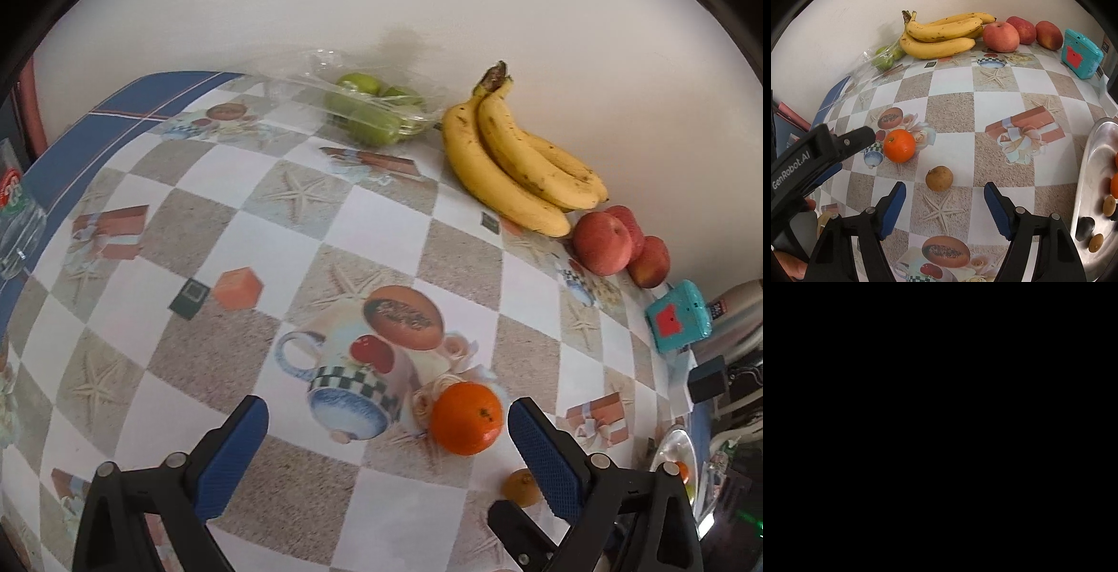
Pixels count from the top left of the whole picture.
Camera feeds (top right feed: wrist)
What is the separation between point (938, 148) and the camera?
154mm

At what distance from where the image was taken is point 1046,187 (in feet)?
0.340

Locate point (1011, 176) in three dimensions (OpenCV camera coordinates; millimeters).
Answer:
(69, 28, 120)

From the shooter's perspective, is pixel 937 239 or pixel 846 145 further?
pixel 937 239

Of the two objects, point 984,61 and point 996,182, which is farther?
point 984,61

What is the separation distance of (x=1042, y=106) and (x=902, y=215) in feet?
0.729

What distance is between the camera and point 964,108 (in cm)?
16.3

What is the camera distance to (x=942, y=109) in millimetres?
172

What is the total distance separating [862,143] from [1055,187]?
0.191 meters

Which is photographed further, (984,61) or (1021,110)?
(984,61)

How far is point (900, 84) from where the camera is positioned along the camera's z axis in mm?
220

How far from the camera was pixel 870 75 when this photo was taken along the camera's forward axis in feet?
0.982

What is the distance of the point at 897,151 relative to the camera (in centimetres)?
13.7

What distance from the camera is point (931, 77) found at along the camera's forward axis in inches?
7.93

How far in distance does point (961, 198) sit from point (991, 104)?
11.7cm

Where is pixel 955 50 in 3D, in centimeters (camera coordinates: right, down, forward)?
(2.2, -18.4, 19.8)

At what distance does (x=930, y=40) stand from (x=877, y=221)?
0.291 metres
